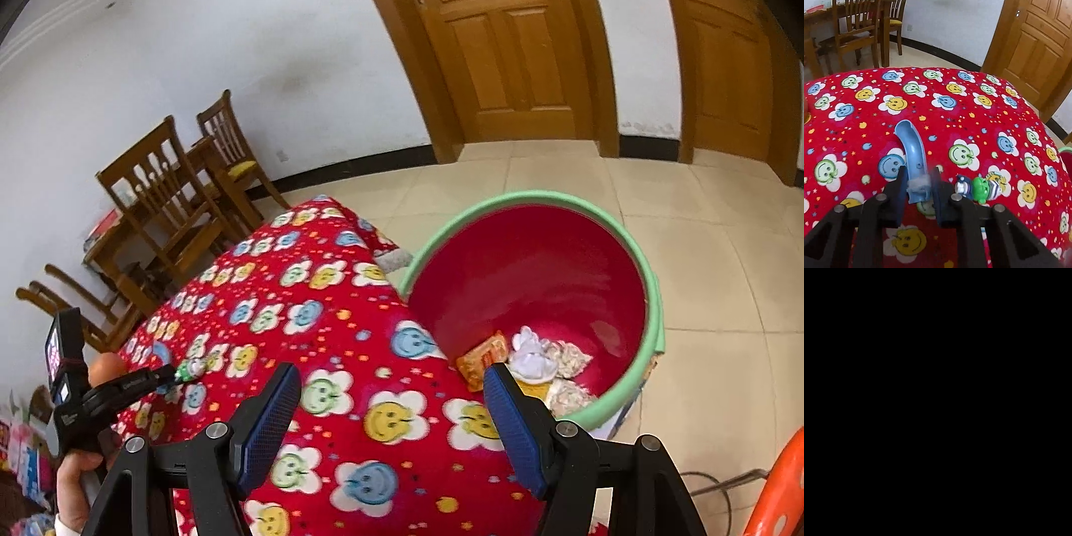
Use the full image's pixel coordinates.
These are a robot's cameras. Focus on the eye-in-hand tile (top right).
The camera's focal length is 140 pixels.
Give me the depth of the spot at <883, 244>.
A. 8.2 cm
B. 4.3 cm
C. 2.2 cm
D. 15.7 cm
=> A.
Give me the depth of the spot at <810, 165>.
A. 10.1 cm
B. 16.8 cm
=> A.
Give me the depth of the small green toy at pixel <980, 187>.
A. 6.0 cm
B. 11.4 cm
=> B.
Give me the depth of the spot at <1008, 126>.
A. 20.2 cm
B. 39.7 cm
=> A.
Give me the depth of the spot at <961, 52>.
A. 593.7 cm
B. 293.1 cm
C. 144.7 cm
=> C.
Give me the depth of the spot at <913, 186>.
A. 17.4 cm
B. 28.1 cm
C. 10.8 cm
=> C.
